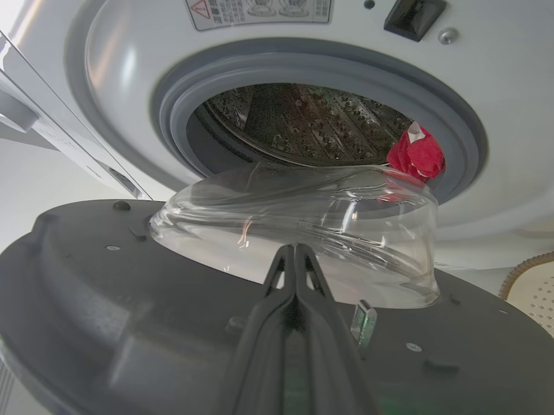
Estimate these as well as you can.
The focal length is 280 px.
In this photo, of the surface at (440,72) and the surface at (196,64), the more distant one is the surface at (196,64).
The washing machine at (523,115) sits 16.5 cm from the camera.
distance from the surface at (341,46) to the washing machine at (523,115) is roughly 11.8 cm
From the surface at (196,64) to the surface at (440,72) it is 14.5 cm.
